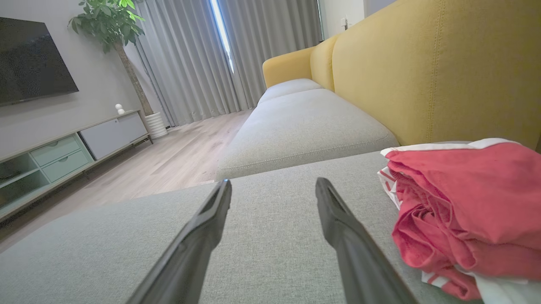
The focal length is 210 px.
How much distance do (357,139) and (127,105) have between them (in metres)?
3.370

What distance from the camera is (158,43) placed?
10.687 ft

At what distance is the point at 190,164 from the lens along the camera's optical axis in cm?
173.3

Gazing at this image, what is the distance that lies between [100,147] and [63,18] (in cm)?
162.2

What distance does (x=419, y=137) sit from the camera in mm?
530

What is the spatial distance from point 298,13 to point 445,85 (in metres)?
3.287

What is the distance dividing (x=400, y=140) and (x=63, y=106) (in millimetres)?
3004

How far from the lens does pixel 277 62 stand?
2547mm

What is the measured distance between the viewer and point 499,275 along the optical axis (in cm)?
13.6

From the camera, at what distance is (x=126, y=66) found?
2.781 metres

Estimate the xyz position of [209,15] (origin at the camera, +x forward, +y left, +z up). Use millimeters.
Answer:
(3064, 913, 2302)

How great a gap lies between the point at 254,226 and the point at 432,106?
19.68 inches

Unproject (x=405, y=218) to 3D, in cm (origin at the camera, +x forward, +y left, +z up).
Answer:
(20.2, -13.1, -4.9)

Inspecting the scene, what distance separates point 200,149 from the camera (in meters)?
2.053

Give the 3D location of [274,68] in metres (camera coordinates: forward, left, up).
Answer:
(2.571, -0.050, 1.249)

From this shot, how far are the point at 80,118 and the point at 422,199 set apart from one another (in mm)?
3122

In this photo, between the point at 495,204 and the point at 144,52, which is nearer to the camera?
the point at 495,204

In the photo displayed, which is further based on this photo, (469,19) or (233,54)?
(233,54)

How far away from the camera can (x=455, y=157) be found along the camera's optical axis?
21.9 centimetres

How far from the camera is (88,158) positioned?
194.9cm

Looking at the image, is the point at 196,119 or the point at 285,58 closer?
the point at 285,58

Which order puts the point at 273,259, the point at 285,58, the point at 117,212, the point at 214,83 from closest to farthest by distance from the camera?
1. the point at 273,259
2. the point at 117,212
3. the point at 285,58
4. the point at 214,83

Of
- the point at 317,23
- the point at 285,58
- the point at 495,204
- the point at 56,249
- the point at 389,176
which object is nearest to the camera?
the point at 495,204
